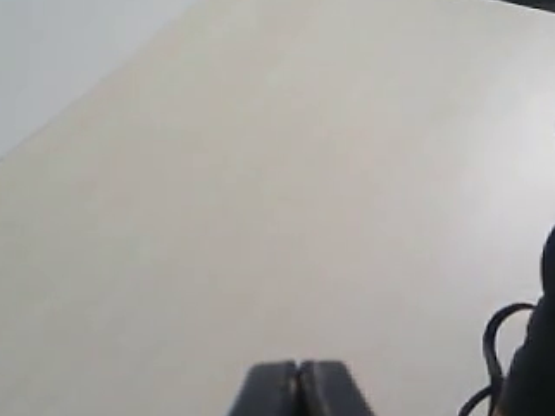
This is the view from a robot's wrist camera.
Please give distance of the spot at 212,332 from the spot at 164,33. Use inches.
It comes to 18 inches.
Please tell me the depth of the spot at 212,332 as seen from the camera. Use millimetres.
Its depth is about 669 millimetres.
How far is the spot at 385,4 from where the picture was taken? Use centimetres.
The spot at 385,4 sits about 102 centimetres away.
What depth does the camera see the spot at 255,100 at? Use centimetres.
Depth: 89 centimetres.
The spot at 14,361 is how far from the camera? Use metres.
0.66 metres.
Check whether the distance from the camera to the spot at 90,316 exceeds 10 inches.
Yes
